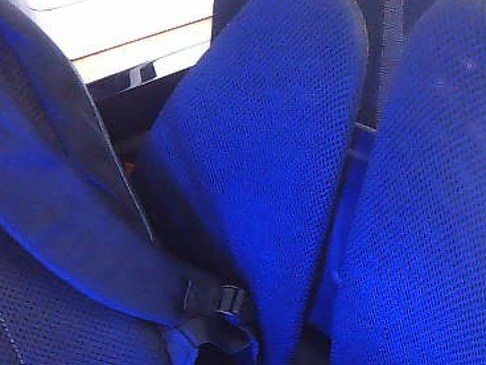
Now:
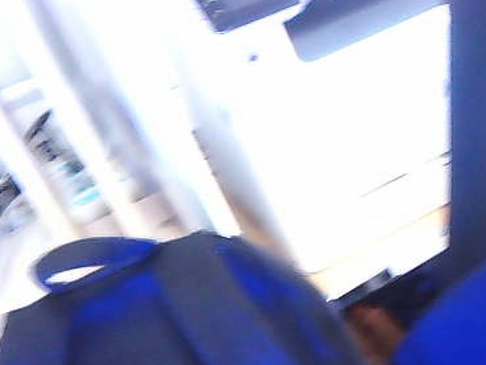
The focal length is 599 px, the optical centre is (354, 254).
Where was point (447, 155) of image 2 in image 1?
out of view
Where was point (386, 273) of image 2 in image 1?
[148, 66]
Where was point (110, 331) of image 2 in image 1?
out of view
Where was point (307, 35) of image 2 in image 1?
out of view
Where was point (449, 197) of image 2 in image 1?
out of view
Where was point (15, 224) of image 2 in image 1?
out of view
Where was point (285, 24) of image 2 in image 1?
out of view
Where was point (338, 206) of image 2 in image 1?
out of view
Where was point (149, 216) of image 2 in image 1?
out of view
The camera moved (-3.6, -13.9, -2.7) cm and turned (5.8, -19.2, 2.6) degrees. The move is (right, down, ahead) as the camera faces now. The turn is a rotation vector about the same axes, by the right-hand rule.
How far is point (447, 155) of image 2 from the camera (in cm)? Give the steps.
Match in image 1: out of view, so can't triangulate
Depth by eye ≈ 56.8 cm
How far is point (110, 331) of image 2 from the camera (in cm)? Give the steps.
Match in image 1: out of view, so can't triangulate
Depth by eye ≈ 54.8 cm
